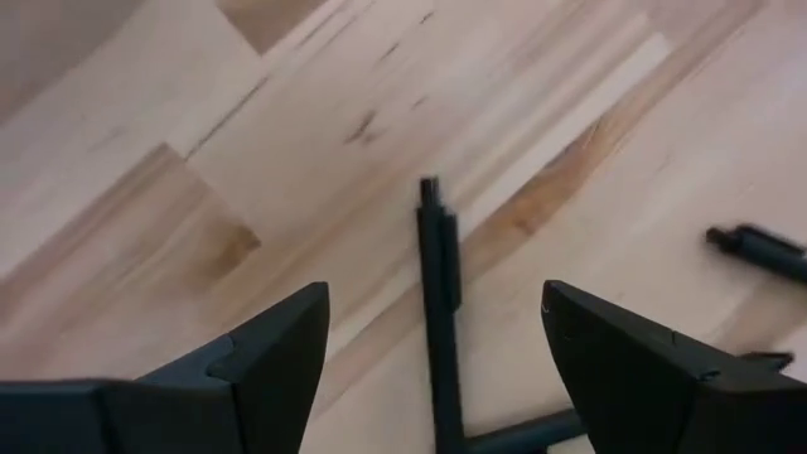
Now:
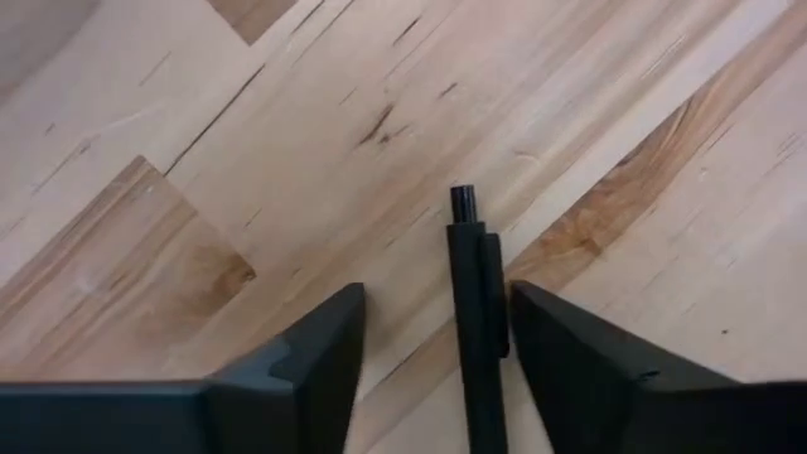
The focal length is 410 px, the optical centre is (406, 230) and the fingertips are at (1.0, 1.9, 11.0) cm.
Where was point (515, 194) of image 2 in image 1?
[470, 185]
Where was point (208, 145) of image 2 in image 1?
[222, 137]
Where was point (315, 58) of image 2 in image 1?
[314, 70]
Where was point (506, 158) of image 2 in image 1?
[464, 157]
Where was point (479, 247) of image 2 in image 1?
[441, 227]
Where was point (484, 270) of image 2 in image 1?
[444, 244]
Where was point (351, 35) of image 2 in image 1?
[343, 54]
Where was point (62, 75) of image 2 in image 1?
[96, 72]
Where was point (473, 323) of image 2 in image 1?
[435, 286]
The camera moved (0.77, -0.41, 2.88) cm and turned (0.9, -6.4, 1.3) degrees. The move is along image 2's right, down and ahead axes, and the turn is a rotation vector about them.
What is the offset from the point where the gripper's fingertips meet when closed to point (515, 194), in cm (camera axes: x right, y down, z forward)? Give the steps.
Match in image 1: (470, 185)
Lens distortion: small
With the camera's turn undone = (470, 185) rotated by (-0.9, 6.4, -1.3) degrees = (517, 189)
Shift in y = 189 − 194 = -5 px, too small to triangulate
Depth by eye ≈ 11.0 cm
Right of the camera = (x − centre x) × depth / focal length = (515 − 406) × 11.0 / 410 = 2.9 cm
Down from the camera = (y − centre y) × depth / focal length = (194 − 230) × 11.0 / 410 = -1.0 cm
From the fingertips = (right, down, depth) − fingertips = (2.9, -1.0, 11.0) − (1.0, 1.9, 11.0) = (1.9, -2.9, 0.0) cm
If I closed now, would that point be between the fingertips? no
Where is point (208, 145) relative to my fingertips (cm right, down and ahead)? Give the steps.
Match in image 1: (222, 137)
Lens distortion: small
With the camera's turn undone = (222, 137) rotated by (-0.9, 6.4, -1.3) degrees = (273, 151)
Shift in x = 273 − 208 = 65 px
Pixels from centre = 273 − 406 = -133 px
Depth = (focal length × move right − pixels from centre × move ahead) / shift = (410 × 0.77 − (-133) × 2.88) / 65 = (315.7 − (-383.04)) / 65 = 698.74 / 65 = 10.7 cm
Right of the camera = (x − centre x) × depth / focal length = (208 − 406) × 10.7 / 410 = -5.2 cm
Down from the camera = (y − centre y) × depth / focal length = (145 − 230) × 10.7 / 410 = -2.2 cm
From the fingertips = (right, down, depth) − fingertips = (-5.2, -2.2, 10.7) − (1.0, 1.9, 11.0) = (-6.2, -4.1, -0.3) cm
If I closed now, would that point be between the fingertips? no
